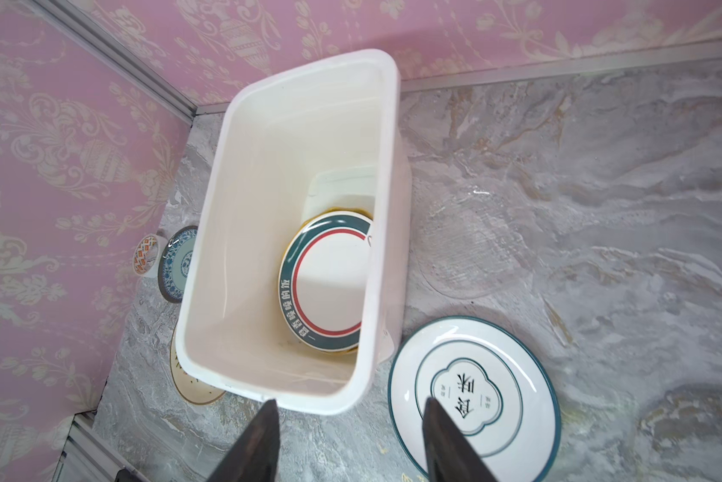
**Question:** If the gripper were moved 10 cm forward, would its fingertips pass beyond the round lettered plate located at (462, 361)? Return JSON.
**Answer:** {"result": false}

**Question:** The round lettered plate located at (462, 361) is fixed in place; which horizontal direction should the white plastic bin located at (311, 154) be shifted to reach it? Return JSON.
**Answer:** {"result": "right"}

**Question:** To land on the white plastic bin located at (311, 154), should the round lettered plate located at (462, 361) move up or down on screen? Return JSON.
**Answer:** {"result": "up"}

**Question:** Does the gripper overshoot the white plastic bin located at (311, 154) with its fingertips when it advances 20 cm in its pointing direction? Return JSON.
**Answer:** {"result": false}

